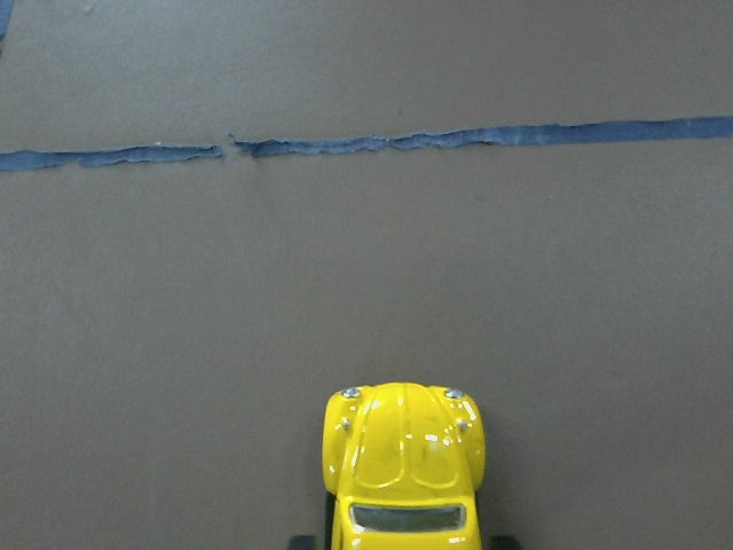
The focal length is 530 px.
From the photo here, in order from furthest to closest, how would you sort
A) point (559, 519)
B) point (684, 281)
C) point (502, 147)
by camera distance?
point (502, 147), point (684, 281), point (559, 519)

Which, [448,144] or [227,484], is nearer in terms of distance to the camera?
[227,484]

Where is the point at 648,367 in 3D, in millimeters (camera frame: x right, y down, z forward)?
(96, 30, 181)

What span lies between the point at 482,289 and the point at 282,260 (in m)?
0.07

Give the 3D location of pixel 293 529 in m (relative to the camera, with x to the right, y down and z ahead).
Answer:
(-0.023, 0.078, 0.166)

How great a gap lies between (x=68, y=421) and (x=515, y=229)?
0.17 metres

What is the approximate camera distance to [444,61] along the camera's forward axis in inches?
8.95

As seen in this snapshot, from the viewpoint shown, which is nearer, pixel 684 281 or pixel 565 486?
pixel 565 486

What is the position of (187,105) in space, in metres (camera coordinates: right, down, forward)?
(-0.075, -0.072, 0.221)

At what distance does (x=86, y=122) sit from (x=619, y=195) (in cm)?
21.5

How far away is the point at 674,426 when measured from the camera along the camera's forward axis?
0.17m

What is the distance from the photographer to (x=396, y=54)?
0.23 metres

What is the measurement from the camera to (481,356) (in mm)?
183

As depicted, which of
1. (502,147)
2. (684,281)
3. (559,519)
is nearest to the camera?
(559,519)

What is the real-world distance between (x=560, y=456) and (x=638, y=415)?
0.03m

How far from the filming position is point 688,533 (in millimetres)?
163

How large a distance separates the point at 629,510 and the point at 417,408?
0.272 feet

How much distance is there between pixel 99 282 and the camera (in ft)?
0.64

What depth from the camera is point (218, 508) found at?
0.551 ft

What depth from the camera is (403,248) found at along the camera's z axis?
0.648 ft

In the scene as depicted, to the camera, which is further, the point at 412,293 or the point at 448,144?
the point at 448,144

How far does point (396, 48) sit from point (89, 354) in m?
0.17

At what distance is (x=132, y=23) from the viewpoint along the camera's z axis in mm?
237
